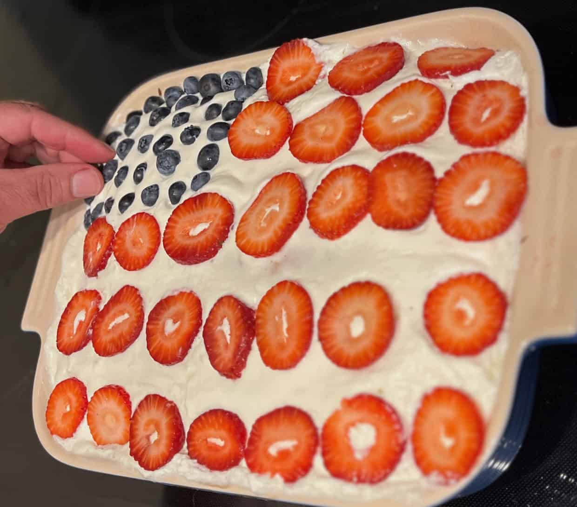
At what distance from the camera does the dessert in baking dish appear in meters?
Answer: 0.462m
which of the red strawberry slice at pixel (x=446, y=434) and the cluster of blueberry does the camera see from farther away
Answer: the cluster of blueberry
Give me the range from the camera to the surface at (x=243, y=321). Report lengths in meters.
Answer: 0.465m
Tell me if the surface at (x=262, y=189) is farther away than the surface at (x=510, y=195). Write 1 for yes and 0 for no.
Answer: 1
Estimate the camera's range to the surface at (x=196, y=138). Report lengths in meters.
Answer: 0.534m
